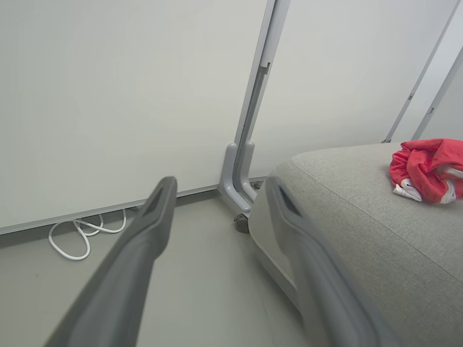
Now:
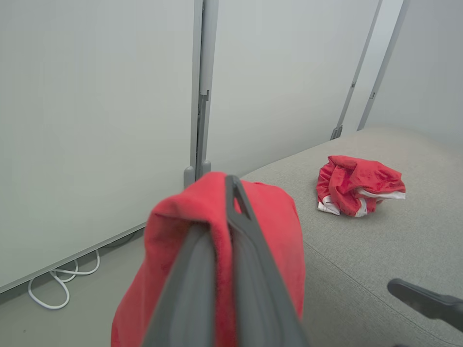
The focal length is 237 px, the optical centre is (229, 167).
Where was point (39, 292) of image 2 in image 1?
[59, 240]
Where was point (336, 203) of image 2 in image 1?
[417, 185]
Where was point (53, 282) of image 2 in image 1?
[75, 233]
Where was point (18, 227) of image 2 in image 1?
[56, 161]
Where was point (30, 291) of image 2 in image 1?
[50, 237]
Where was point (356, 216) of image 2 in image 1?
[442, 202]
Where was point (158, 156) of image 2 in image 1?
[206, 123]
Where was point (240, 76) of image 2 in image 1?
[304, 55]
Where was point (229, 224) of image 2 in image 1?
moved
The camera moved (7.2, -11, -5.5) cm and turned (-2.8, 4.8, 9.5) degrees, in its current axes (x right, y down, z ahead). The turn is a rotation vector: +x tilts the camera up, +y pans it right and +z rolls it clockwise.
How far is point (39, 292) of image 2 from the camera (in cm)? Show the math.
In image 1: (59, 240)
Lens distortion: too large to triangulate
Depth ~ 62.5 cm
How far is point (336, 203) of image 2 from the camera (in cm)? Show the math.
In image 1: (417, 185)
Lens distortion: small
Corrected for the turn = (417, 185) rotated by (2.8, -4.8, -9.5) degrees = (386, 145)
Parallax in y = 145 - 203 = -58 px
Pixels from centre = 145 - 167 = -22 px
Depth = (focal length * move down - pixels from centre * move ahead) / parallax = (237 * (-11) - (-22) * (-5.5)) / (-58) = (-2607 - 121) / (-58) = -2728 / (-58) = 47.0 cm
